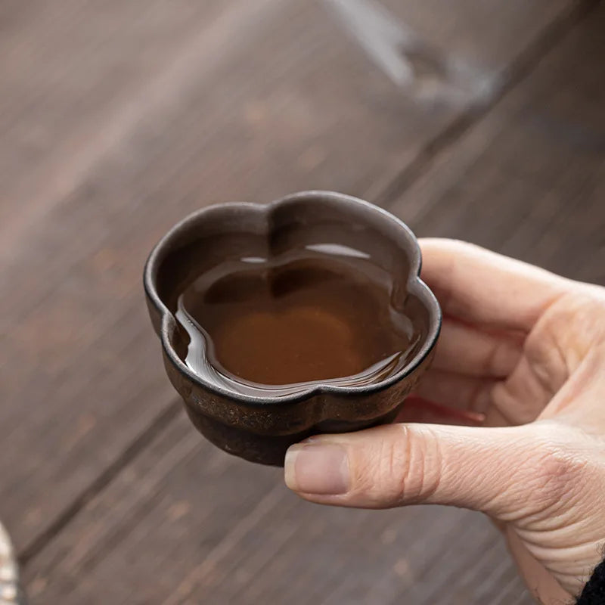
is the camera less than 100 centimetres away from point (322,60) Yes.
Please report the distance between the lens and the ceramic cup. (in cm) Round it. Around 30 centimetres.
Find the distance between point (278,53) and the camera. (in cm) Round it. 45 centimetres, roughly.
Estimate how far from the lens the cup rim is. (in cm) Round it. Roughly 33 centimetres from the viewpoint.
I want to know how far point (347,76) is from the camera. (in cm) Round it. Estimated at 45 centimetres.
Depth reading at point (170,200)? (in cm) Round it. Depth: 42 centimetres.
